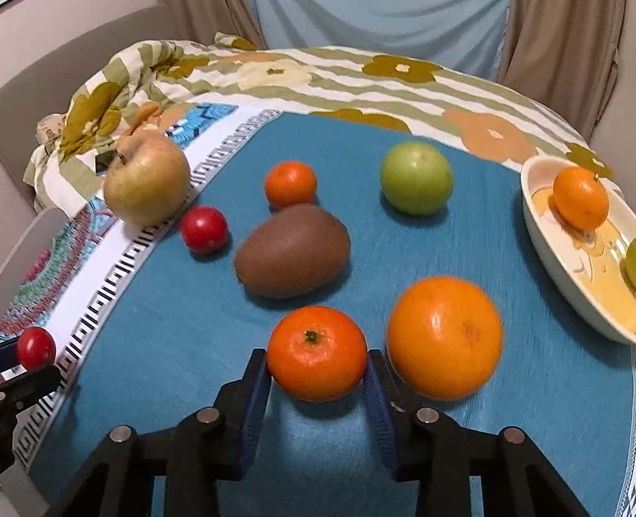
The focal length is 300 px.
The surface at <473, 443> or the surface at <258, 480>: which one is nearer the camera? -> The surface at <473, 443>
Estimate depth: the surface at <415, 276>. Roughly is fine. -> 7 inches
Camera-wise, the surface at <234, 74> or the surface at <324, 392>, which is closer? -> The surface at <324, 392>
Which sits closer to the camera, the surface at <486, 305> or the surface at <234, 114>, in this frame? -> The surface at <486, 305>
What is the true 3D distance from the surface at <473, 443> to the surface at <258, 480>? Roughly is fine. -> 4 inches
